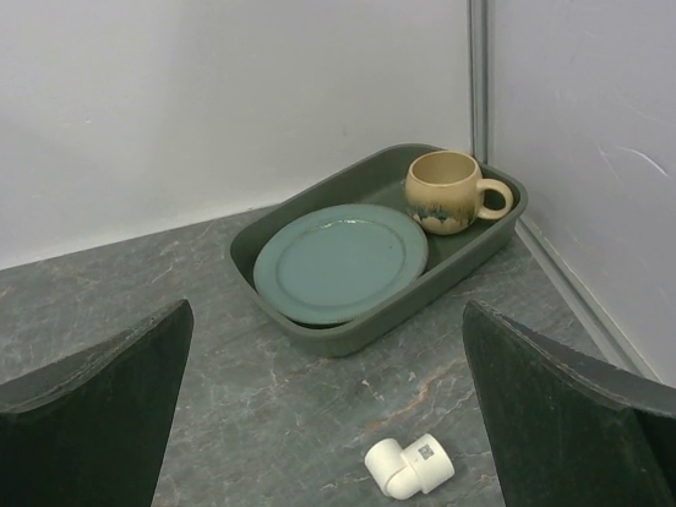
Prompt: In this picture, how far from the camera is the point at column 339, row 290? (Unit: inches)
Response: The depth is 22.4 inches.

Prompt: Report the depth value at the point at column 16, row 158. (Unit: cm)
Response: About 71.4 centimeters from the camera.

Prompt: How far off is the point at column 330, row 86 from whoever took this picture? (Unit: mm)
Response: About 714 millimeters from the camera.

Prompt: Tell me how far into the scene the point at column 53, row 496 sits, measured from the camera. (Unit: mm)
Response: It's 76 millimeters away.

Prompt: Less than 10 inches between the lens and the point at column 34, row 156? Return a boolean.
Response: False

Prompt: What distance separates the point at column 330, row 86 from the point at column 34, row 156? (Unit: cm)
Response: My estimate is 46.2 centimeters.

